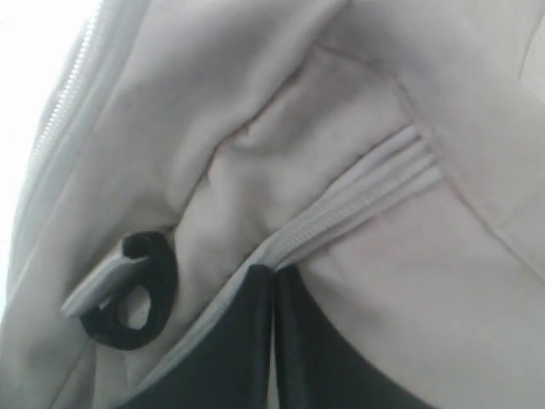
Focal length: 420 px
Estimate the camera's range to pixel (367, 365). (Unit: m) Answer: I'd estimate 0.071 meters.
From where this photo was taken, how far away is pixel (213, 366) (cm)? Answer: Somewhere near 7.0 centimeters.
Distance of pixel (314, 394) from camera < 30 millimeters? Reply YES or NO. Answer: NO.
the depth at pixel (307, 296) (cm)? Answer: I'd estimate 9.7 centimeters.
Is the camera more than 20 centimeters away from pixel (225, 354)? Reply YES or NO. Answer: NO.
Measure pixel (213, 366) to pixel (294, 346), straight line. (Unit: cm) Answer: ~1.6 centimeters
